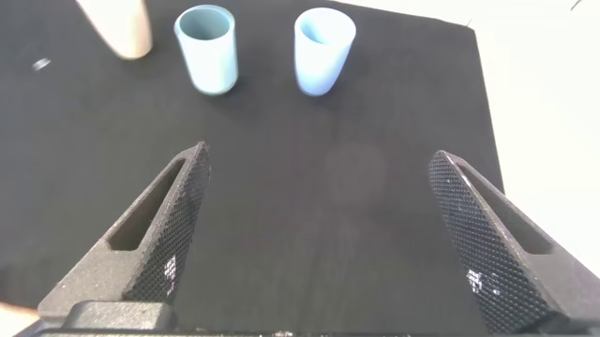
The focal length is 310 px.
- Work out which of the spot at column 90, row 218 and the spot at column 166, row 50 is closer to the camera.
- Going with the spot at column 90, row 218.
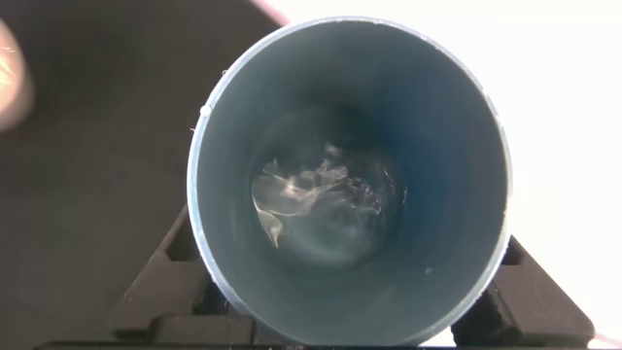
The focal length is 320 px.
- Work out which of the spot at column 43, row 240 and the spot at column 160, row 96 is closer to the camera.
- Going with the spot at column 43, row 240.
